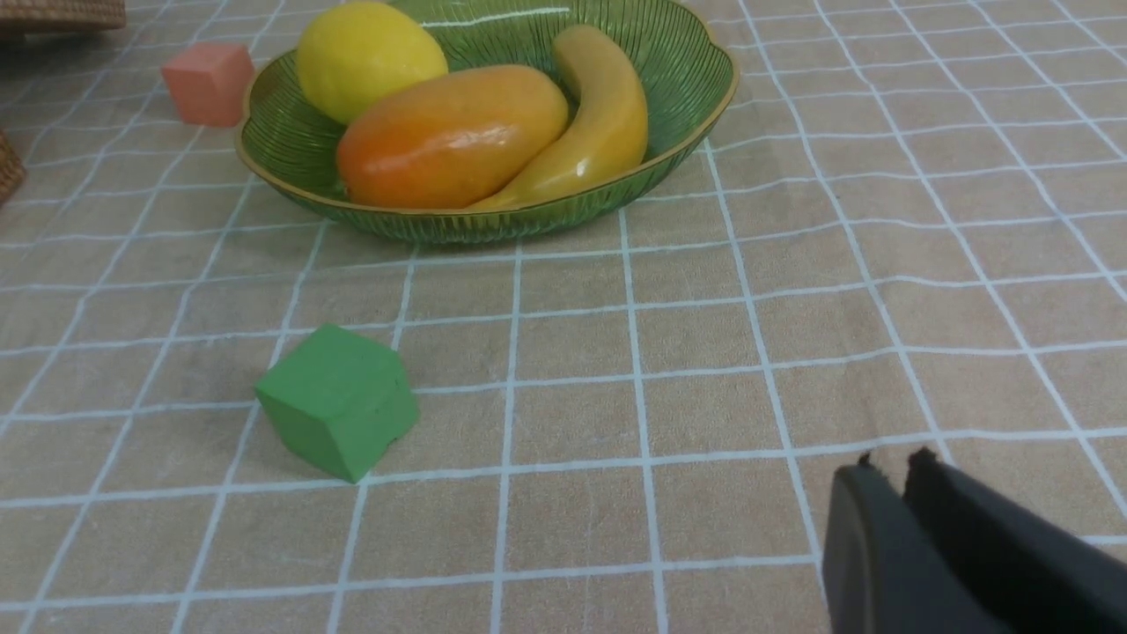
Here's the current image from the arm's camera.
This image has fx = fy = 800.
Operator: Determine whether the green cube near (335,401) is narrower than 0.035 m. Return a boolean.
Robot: false
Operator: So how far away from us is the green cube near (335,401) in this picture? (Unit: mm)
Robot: around 255 mm
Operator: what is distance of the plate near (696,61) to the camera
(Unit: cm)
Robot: around 42.3 cm
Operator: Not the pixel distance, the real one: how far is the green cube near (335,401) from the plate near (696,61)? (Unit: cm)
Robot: around 27.4 cm
